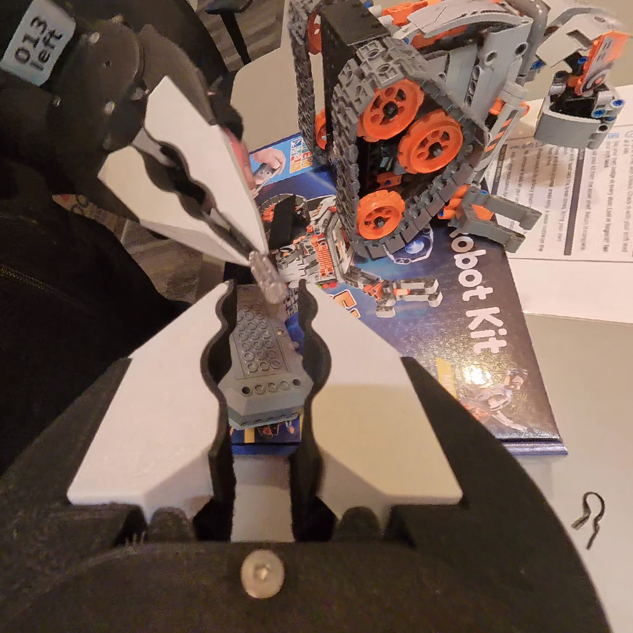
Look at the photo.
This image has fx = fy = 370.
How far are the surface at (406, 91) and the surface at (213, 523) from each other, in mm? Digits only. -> 311
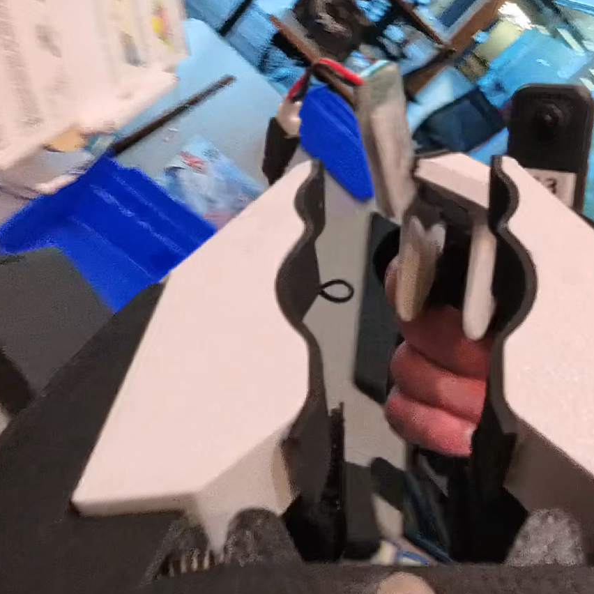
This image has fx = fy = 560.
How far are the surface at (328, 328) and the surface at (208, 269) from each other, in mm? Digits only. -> 839
